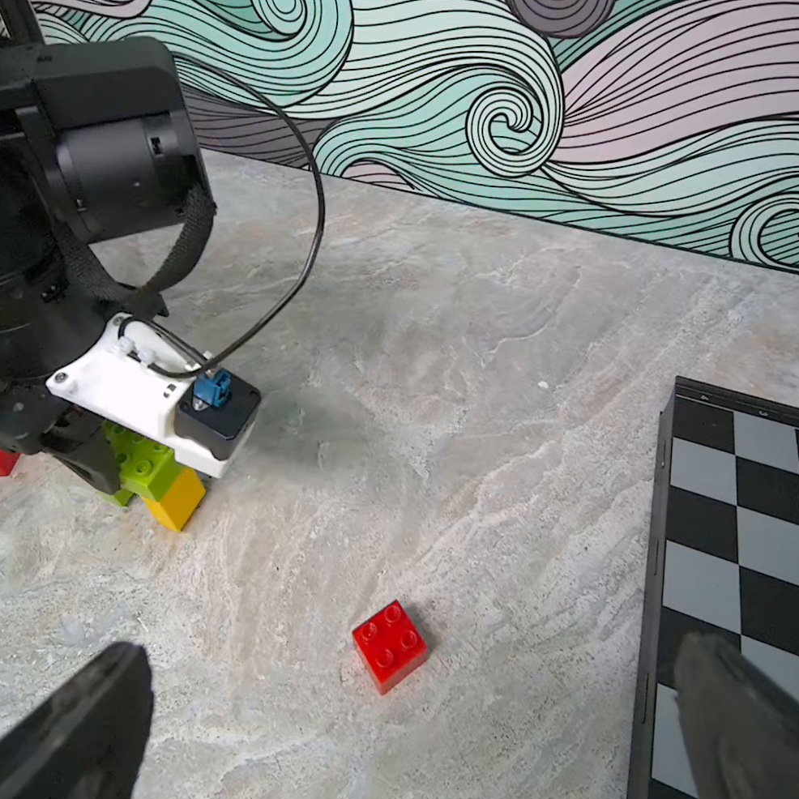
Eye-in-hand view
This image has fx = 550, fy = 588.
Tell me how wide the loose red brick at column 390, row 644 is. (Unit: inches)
~1.2 inches
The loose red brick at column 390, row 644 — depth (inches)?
~12.0 inches
